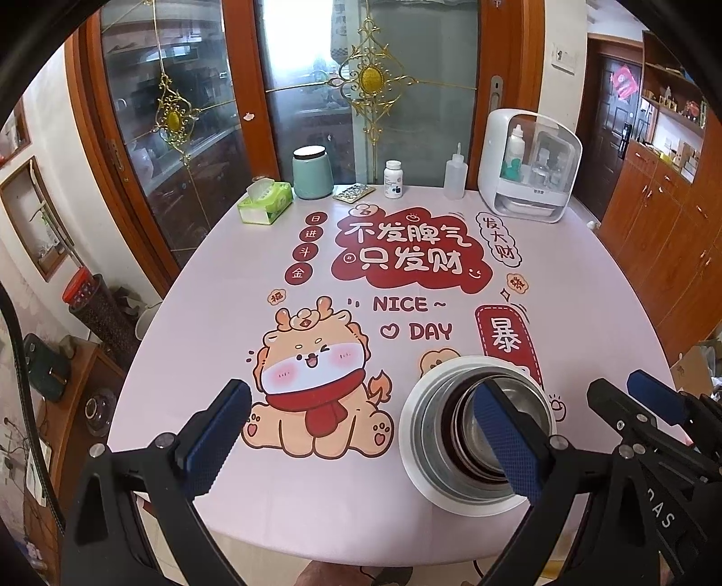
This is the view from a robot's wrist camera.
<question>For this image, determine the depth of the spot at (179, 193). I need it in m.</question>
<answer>0.887 meters</answer>
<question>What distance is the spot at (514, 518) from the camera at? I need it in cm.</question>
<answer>23.3 centimeters</answer>
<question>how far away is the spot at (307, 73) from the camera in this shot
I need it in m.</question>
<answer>0.556 meters</answer>
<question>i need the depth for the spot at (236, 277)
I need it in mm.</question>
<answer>542 millimeters</answer>
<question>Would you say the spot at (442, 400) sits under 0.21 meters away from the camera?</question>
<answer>no</answer>
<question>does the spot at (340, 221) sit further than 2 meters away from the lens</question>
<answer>no</answer>
